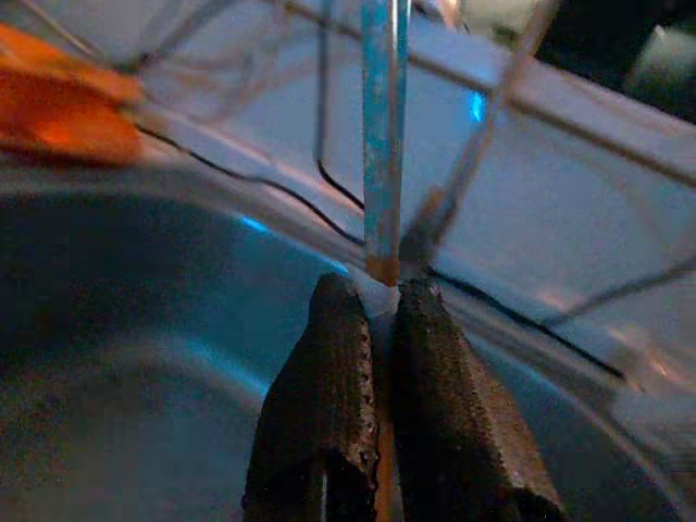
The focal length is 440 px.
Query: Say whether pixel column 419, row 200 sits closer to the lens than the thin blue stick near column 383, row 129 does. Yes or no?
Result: no
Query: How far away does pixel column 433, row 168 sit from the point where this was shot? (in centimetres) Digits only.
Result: 44.8
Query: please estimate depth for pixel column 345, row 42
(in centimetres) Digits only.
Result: 44.1
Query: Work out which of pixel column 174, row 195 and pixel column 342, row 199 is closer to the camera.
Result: pixel column 174, row 195
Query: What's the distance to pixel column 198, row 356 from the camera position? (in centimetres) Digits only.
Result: 43.5
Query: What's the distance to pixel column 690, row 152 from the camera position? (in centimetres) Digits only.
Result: 37.6
